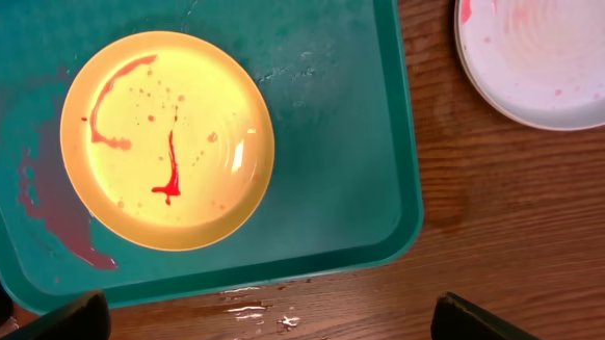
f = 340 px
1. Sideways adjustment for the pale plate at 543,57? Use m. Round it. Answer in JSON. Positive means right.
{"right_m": 0.22}
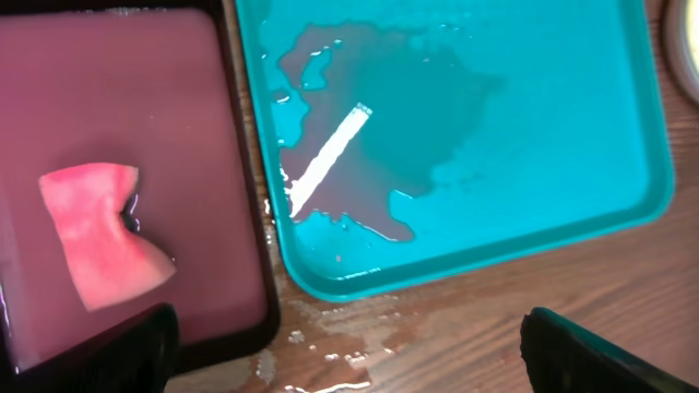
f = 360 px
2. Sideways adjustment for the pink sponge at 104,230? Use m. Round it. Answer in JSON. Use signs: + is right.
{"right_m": -0.16}
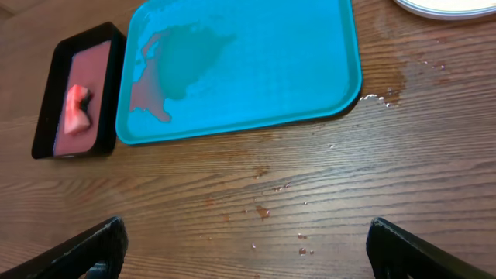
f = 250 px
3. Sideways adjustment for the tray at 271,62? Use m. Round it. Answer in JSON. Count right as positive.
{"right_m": 0.04}
